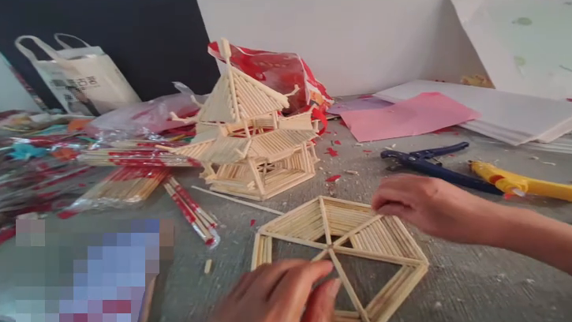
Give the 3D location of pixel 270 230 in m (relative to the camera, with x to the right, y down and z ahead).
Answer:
(-0.016, 0.111, 0.339)

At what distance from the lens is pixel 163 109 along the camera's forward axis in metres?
0.753

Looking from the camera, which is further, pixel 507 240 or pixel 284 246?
pixel 284 246

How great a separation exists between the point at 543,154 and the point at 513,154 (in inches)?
2.06

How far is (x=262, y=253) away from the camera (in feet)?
1.027

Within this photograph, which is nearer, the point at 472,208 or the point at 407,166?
the point at 472,208

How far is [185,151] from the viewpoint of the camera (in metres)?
0.381

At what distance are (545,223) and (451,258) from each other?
0.114 metres

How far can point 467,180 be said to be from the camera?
335mm

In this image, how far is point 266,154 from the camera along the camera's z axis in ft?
1.210

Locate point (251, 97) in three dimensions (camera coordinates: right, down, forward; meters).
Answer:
(-0.046, -0.118, 0.347)

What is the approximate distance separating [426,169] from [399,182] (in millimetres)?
181

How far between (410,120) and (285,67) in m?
0.394

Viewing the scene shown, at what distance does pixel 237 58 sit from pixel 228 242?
0.538 meters

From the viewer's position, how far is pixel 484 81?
70.3 centimetres

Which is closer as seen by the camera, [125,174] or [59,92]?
[125,174]

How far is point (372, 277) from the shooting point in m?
0.264

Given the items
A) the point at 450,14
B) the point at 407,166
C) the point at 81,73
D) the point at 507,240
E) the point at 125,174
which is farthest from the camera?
the point at 81,73

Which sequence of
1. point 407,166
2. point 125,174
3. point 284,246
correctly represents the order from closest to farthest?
point 284,246 → point 407,166 → point 125,174

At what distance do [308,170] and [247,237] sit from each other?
0.166 metres

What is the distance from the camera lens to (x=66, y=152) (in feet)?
2.370

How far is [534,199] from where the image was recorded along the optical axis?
11.77 inches

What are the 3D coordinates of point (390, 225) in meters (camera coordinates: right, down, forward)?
(0.129, 0.103, 0.305)
